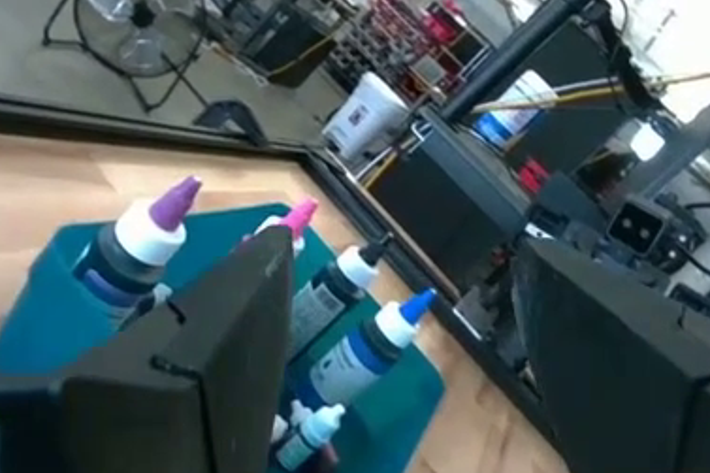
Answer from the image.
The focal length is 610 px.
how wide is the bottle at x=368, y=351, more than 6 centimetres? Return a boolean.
false
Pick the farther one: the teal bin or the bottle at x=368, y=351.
the bottle
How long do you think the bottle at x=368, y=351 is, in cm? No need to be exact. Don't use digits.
eleven centimetres
